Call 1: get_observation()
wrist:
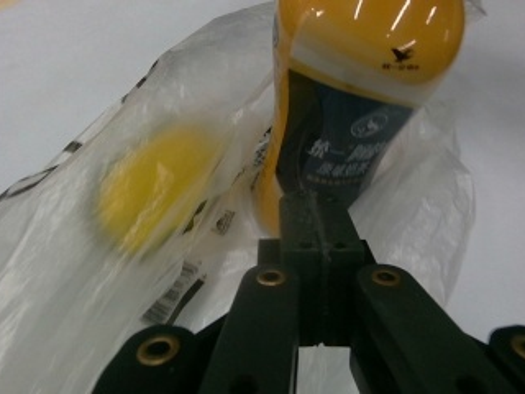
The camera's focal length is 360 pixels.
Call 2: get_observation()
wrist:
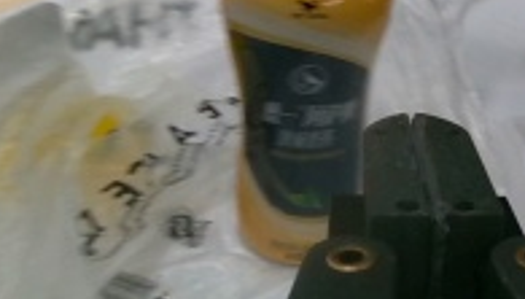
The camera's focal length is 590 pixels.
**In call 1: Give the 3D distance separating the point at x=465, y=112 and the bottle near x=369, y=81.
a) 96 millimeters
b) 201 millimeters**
b)

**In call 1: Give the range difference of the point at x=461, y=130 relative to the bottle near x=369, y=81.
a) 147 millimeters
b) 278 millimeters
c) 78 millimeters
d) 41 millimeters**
a)

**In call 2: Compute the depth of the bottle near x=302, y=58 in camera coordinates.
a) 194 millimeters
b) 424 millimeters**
a)

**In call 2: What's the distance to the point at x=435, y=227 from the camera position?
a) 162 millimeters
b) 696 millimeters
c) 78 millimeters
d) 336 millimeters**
c)

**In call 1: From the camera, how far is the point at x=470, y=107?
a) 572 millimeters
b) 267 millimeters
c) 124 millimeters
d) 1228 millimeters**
b)

